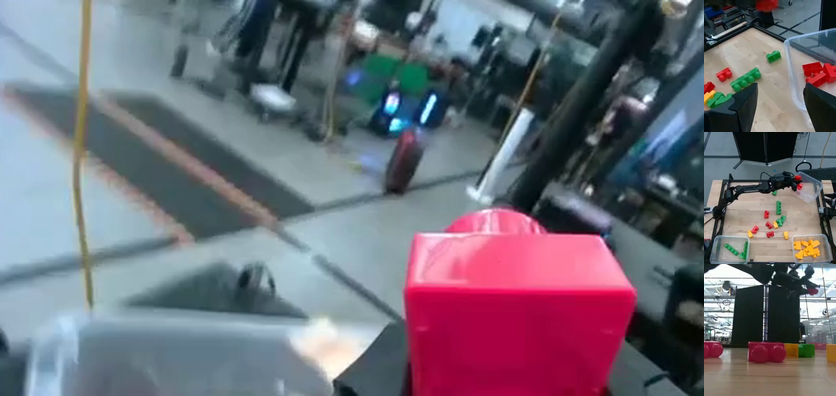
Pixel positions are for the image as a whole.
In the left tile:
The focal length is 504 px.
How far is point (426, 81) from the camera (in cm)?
439.8
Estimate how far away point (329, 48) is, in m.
3.830
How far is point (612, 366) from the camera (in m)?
0.085
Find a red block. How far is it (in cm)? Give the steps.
Pixel: (518, 379)
Edges: (410, 378), (607, 378)
Span in the image = 607 - 410 = 197 px
Actual span ≈ 3.2 cm
Distance = focal length * actual span / span in the image = 504 * 3.2 / 197 = 8.2 cm
